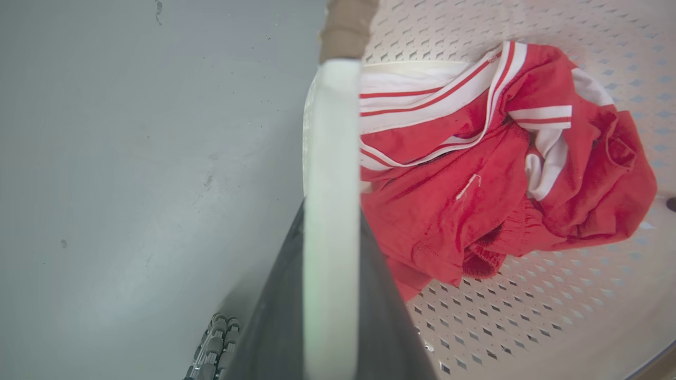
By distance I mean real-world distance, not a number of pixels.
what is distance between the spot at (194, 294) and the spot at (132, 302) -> 0.085 metres.
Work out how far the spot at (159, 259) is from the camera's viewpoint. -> 0.353 metres.
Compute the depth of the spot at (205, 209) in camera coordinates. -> 0.353 metres.
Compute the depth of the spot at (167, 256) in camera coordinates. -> 0.354 metres.
